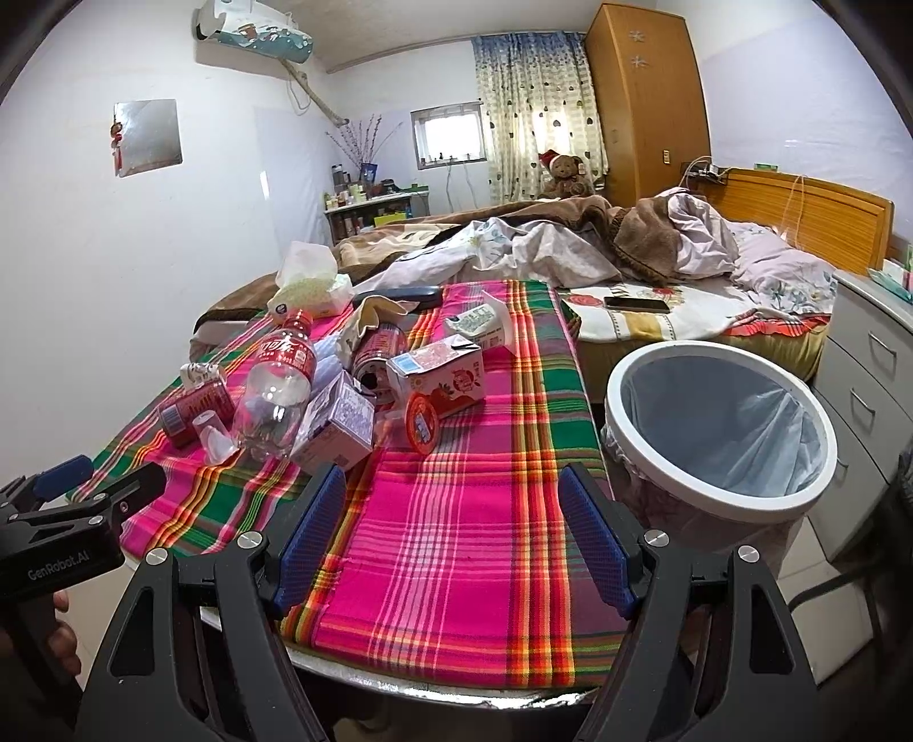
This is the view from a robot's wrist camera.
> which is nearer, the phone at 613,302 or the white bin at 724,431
The white bin.
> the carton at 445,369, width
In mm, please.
73mm.
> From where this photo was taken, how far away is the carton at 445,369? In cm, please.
27cm.
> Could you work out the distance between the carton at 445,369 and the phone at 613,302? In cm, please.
63cm.
